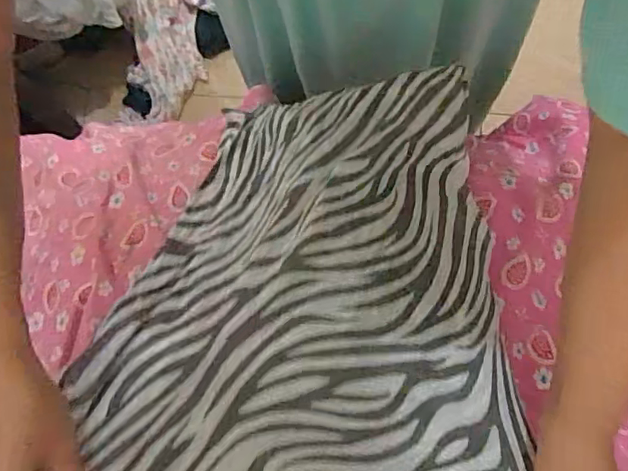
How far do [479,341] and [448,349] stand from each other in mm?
26

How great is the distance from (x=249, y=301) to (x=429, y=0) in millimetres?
295

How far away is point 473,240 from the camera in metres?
0.45

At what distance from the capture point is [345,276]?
1.398 feet

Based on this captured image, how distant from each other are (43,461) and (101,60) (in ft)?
3.13

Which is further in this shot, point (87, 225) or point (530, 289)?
point (87, 225)

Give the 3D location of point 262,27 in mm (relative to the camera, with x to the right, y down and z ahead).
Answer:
(-52, -218, 600)

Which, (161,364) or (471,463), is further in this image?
(161,364)

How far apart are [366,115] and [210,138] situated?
0.18 m

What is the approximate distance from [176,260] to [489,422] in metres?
0.28

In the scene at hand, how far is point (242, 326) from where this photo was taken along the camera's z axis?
0.42 m

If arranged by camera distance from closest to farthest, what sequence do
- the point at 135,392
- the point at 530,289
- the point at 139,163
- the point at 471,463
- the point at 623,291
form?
the point at 623,291
the point at 471,463
the point at 135,392
the point at 530,289
the point at 139,163

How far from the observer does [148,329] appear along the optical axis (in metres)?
0.44

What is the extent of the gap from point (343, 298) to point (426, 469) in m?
0.13

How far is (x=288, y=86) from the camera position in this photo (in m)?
0.69

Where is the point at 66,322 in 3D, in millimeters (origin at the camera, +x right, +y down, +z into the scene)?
(-213, 77, 501)

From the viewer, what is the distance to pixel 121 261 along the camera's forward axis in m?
0.51

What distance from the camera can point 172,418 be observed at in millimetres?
401

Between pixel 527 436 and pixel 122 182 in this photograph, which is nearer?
pixel 527 436

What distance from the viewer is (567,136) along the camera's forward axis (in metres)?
0.55

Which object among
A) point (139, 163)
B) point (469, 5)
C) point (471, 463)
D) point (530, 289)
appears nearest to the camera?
point (471, 463)

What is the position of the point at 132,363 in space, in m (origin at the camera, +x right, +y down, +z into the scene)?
(-0.134, 0.096, 0.427)

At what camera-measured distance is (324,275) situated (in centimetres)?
42.8
